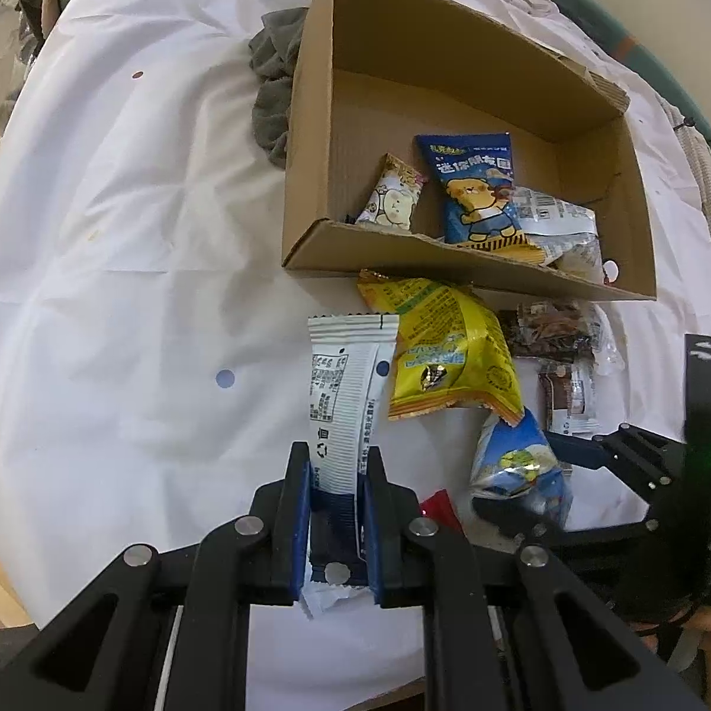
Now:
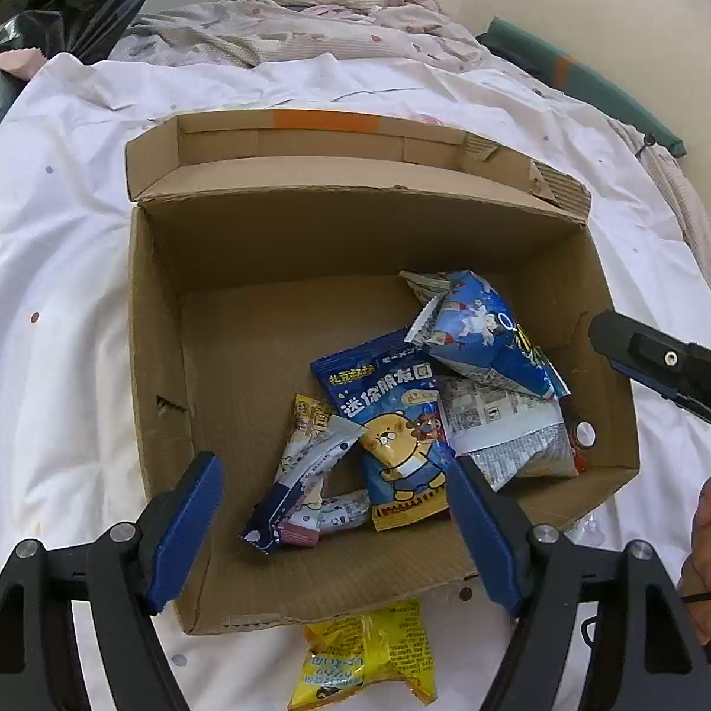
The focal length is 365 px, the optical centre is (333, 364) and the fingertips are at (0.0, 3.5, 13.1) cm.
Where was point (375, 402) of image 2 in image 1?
[464, 170]
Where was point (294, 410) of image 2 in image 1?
[390, 163]
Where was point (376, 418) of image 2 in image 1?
[463, 179]
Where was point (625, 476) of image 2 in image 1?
[643, 297]
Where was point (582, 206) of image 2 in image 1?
[623, 105]
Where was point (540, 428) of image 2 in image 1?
[582, 232]
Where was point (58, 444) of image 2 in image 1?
[144, 161]
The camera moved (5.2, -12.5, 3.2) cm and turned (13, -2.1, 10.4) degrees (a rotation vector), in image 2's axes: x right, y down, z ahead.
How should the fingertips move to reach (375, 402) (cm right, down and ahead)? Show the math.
In image 1: (464, 170)
Lens distortion: too large to triangulate
Depth by eye ≈ 21.8 cm
Right of the camera = (x - centre x) · depth / focal length = (375 - 333) · 21.8 / 365 = 2.5 cm
Down from the camera = (y - centre y) · depth / focal length = (402 - 364) · 21.8 / 365 = 2.3 cm
Offset = (right, down, depth) - fingertips = (2.5, 2.3, 21.8) - (0.0, 3.5, 13.1) = (2.5, -1.2, 8.7) cm
Between the fingers? no
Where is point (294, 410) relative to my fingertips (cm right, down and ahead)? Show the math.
In image 1: (390, 163)
Lens distortion: too large to triangulate
Depth by eye ≈ 23.0 cm
Right of the camera = (x - centre x) · depth / focal length = (294 - 333) · 23.0 / 365 = -2.5 cm
Down from the camera = (y - centre y) · depth / focal length = (410 - 364) · 23.0 / 365 = 2.9 cm
Offset = (right, down, depth) - fingertips = (-2.5, 2.9, 23.0) - (0.0, 3.5, 13.1) = (-2.5, -0.6, 9.9) cm
Between the fingers? no
